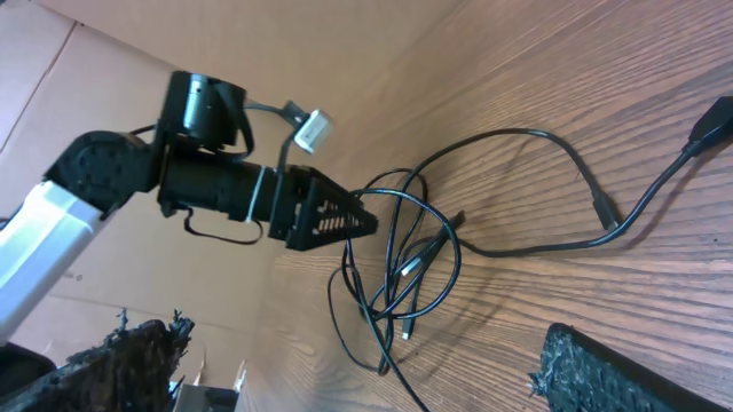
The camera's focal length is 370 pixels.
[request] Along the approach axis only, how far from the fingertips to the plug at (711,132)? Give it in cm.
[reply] 13.7cm.
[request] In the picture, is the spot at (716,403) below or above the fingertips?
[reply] Below.
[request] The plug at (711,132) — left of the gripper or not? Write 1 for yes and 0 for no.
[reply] 0
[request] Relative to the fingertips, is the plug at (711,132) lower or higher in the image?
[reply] Higher.
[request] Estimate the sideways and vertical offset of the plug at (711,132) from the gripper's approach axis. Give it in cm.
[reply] Right: 19.6cm, then up: 2.1cm.
